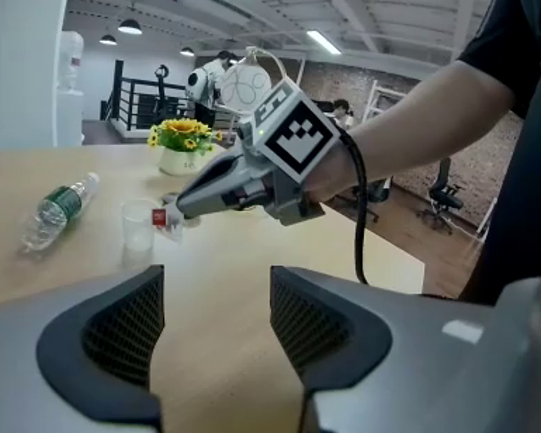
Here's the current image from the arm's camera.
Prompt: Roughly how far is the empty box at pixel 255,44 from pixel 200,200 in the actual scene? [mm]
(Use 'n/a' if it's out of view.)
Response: n/a

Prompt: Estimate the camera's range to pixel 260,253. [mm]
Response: 441 millimeters

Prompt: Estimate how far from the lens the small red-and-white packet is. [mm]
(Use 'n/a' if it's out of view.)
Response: 227 millimeters

